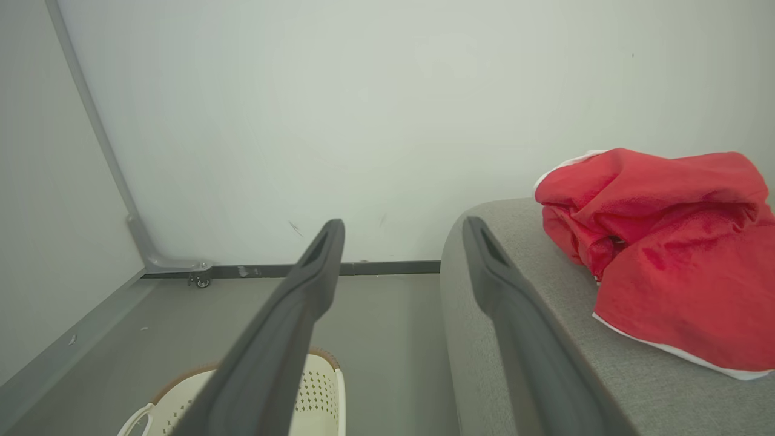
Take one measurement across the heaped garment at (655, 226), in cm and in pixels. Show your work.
True span: about 15.4 cm
Edges: (655, 156), (655, 346)
Apparent span = 346 - 156 = 190 px
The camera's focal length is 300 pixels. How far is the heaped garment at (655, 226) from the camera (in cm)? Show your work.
Distance from the camera = focal length * true span / apparent span = 300 * 15.4 / 190 = 24.3 cm
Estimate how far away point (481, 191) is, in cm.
82.9
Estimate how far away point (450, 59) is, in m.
0.69
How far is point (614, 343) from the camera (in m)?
0.26
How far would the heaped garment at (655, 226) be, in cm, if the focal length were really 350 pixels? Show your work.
Distance from the camera = focal length * true span / apparent span = 350 * 15.4 / 190 = 28.4 cm
